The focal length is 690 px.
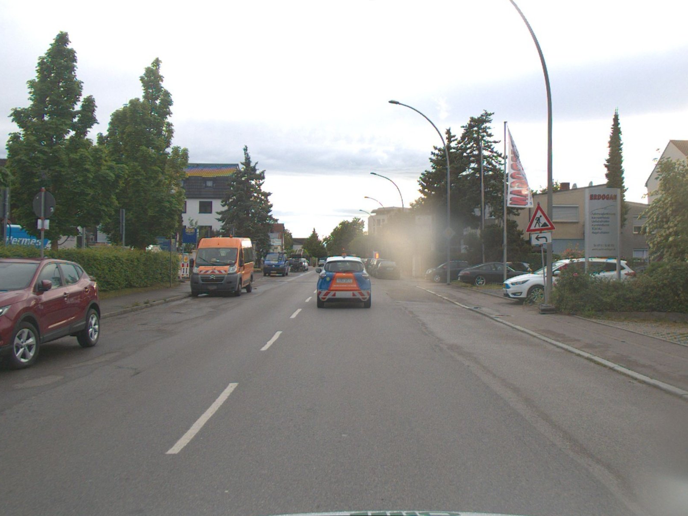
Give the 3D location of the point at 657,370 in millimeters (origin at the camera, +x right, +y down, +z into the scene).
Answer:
(4393, 1504, 9601)

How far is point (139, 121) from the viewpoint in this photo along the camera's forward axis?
32602 millimetres

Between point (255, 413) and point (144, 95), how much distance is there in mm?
29454

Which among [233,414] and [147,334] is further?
[147,334]

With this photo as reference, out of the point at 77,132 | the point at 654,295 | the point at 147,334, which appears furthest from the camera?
the point at 77,132

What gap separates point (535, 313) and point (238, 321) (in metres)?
8.08

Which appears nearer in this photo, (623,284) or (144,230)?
(623,284)

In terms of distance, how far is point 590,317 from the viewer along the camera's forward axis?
17.1 metres

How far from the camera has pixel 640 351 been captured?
11341mm

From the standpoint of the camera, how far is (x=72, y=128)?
23.5 m

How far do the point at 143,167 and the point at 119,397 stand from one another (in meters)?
26.6

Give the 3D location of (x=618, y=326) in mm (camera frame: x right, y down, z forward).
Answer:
(6008, 1425, 14980)

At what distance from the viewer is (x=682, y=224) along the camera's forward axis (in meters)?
19.9

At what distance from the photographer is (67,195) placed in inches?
988

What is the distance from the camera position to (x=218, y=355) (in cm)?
1123

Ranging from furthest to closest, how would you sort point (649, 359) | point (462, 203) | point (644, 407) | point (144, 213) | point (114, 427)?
point (462, 203) > point (144, 213) > point (649, 359) > point (644, 407) > point (114, 427)

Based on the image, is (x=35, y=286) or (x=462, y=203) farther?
(x=462, y=203)

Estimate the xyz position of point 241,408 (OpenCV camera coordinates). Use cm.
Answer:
(-105, 147, 718)

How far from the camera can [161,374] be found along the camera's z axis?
9.49m

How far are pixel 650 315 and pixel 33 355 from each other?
15.0 m

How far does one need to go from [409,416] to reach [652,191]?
71.1 feet

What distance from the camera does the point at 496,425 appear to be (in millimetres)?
6407

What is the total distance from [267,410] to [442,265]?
4171 cm
